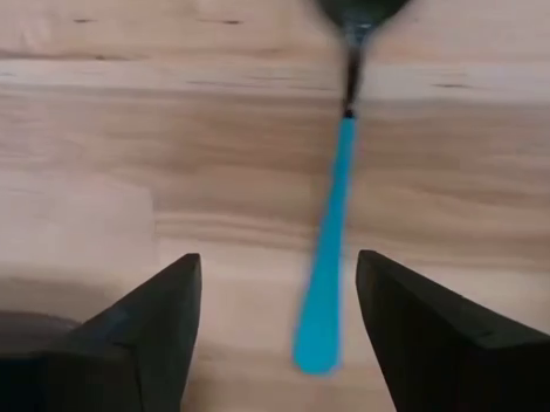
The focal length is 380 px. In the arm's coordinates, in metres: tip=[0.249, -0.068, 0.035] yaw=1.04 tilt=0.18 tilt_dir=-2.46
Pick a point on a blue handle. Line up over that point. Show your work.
Blue handle: pixel (317, 337)
Spot straight below the gripper: (290, 219)
Error right in the image: about 0.014 m
Error up in the image: about -0.053 m
Image right, in the arm's axes = (cos(yaw), sin(yaw)) = (cos(1.04), sin(1.04)) = (0.506, 0.862)
Image up, in the arm's axes = (-sin(yaw), cos(yaw)) = (-0.862, 0.506)
Move = error right * image right + error up * image up = 0.014 * (0.506, 0.862) + (-0.053) * (-0.862, 0.506) = (0.053, -0.015) m
New position = tip + move = (0.249, -0.068) + (0.053, -0.015) = (0.302, -0.083) m
Length of the move = sqrt(0.053^2 + (-0.015)^2) = 0.055 m
Lined up already (within 0.02 m)? 0.055 >= 0.02, so no
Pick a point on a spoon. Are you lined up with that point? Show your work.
Spoon: pixel (358, 9)
Spot straight below the gripper: (290, 219)
Error right in the image: about 0.020 m
Error up in the image: about 0.074 m
Image right, in the arm's axes = (cos(yaw), sin(yaw)) = (cos(1.04), sin(1.04)) = (0.506, 0.862)
Image up, in the arm's axes = (-sin(yaw), cos(yaw)) = (-0.862, 0.506)
Move = error right * image right + error up * image up = 0.020 * (0.506, 0.862) + 0.074 * (-0.862, 0.506) = (-0.054, 0.055) m
New position = tip + move = (0.249, -0.068) + (-0.054, 0.055) = (0.195, -0.013) m
Length of the move = sqrt((-0.054)^2 + 0.055^2) = 0.077 m
Lined up (within 0.02 m)? 0.077 >= 0.02, so no
